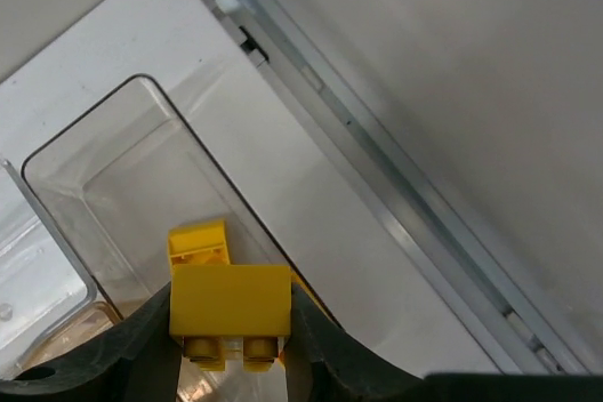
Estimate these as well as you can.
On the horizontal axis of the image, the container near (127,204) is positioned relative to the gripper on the left.
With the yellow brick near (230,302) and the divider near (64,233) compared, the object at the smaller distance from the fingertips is the yellow brick.
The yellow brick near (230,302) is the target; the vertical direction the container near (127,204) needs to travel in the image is down.
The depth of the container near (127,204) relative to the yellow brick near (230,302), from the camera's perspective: farther.
